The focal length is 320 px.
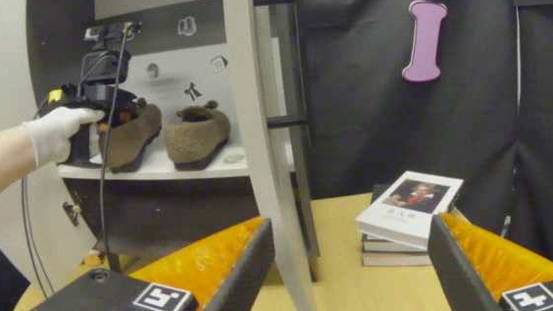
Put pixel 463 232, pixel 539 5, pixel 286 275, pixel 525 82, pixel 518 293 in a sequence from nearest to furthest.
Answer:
pixel 518 293
pixel 463 232
pixel 286 275
pixel 539 5
pixel 525 82

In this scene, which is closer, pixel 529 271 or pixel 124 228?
pixel 529 271

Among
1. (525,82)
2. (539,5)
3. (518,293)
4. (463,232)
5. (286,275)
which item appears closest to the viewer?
(518,293)

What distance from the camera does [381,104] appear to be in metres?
0.939

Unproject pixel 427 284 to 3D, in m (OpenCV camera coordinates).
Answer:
(0.294, 0.329, 0.564)

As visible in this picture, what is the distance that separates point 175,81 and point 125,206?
37.6 cm

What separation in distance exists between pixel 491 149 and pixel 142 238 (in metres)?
1.157

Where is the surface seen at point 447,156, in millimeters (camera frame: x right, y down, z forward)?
(603, 23, 999)

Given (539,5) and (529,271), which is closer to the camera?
(529,271)

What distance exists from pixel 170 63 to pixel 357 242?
2.189 feet

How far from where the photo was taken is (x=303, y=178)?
0.504m

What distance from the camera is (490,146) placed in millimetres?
960

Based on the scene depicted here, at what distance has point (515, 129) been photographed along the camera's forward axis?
91.1 centimetres

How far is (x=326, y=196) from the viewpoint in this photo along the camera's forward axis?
42.59 inches

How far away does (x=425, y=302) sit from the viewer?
1.694 feet

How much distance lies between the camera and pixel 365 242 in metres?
0.658

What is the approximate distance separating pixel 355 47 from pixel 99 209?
2.860ft

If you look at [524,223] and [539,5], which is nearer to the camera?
[539,5]

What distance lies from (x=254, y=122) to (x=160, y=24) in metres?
0.618

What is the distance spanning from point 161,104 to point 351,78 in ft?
1.859

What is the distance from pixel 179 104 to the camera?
2.402 ft

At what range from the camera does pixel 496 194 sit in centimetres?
105.3

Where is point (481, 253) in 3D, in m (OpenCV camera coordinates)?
(0.078, 0.050, 0.101)
